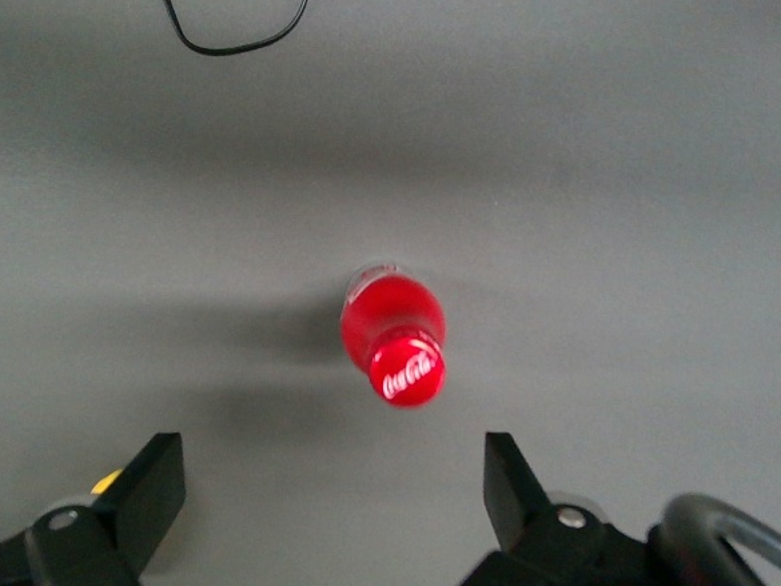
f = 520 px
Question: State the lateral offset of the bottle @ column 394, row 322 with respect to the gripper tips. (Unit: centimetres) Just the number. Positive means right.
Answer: 2.3

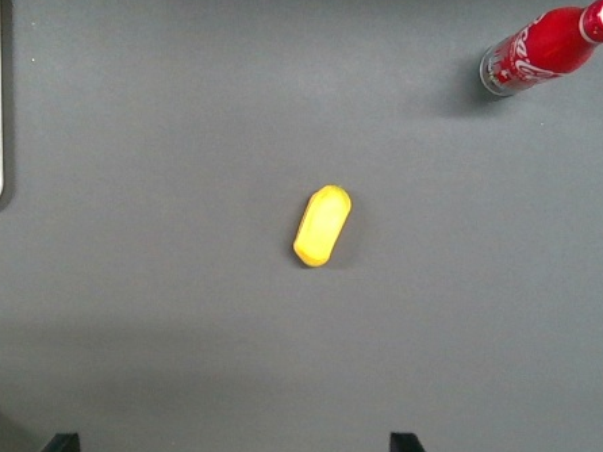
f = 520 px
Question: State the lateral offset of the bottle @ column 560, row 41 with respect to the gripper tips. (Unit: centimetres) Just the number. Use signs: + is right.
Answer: 23.0

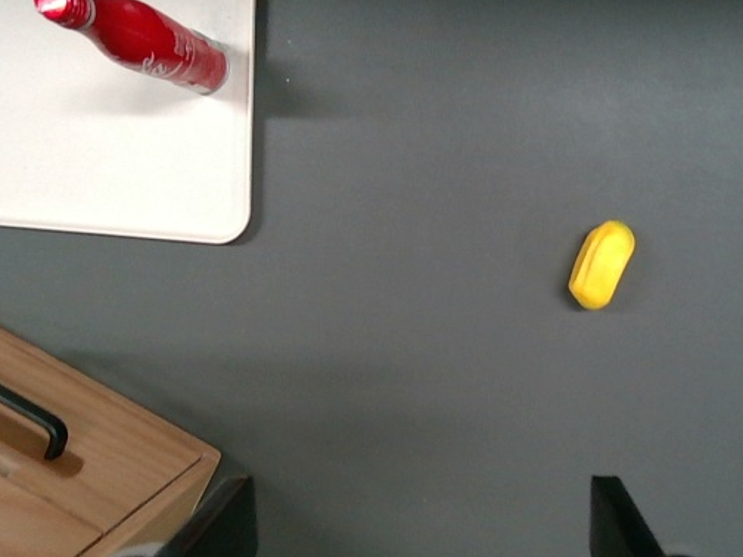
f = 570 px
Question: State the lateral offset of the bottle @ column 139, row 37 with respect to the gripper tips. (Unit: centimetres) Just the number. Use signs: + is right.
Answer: -22.6

